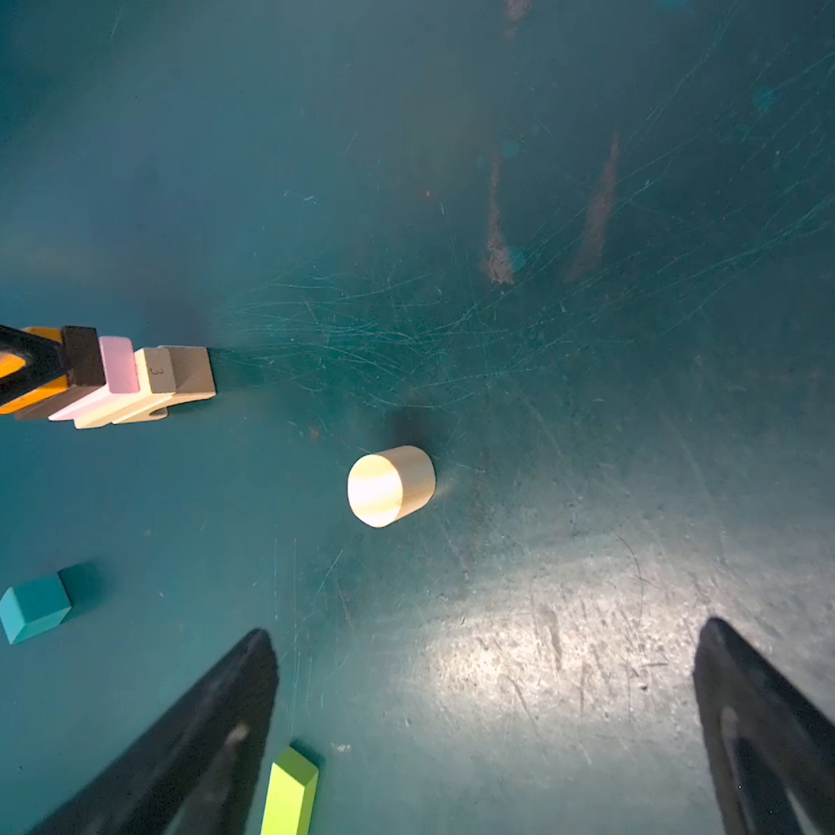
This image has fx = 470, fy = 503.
1. Moving the teal cube at (35,604) toward the smooth tan cylinder at (392,479): is that a move to the left or to the right in this view?
right
2. Toward the lime green brick at (290,798), does the smooth tan cylinder at (392,479) need to move up or down in the image?
down
3. To bring the lime green brick at (290,798) over to the teal cube at (35,604), does the robot need to move it down or up in the image?
up
4. Versus the teal cube at (35,604), is the lime green brick at (290,798) further right or further left in the image?
right
